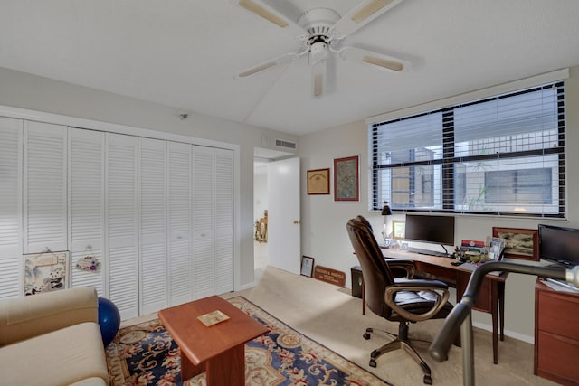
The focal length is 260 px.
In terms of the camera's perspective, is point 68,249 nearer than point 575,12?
No

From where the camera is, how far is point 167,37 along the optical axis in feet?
6.53

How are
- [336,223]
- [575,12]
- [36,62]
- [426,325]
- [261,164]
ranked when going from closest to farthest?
[575,12] → [36,62] → [426,325] → [336,223] → [261,164]

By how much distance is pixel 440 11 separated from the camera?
1.71 metres

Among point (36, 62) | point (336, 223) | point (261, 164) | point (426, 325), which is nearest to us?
point (36, 62)

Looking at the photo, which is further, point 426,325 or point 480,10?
point 426,325

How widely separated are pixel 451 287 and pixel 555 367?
0.92 meters

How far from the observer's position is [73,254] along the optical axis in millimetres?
2539

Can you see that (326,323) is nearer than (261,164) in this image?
Yes

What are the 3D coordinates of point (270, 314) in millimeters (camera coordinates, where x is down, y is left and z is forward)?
(1369, 220, 2965)

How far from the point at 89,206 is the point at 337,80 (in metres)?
2.80

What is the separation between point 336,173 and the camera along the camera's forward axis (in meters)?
4.02

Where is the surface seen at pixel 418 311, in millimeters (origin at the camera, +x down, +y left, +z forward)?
(898, -977, 1990)

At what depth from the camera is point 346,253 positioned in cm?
387

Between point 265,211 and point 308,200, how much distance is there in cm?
356

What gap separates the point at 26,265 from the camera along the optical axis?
230 centimetres

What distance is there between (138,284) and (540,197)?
416 centimetres

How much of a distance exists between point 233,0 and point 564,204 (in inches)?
122

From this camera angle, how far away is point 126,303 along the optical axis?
9.23 ft

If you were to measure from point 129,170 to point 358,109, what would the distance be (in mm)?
2803

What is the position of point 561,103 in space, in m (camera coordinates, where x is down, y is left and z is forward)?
(-0.81, -2.44, 2.36)

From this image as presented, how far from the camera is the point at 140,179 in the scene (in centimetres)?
294

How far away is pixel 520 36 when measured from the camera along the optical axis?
1.91m
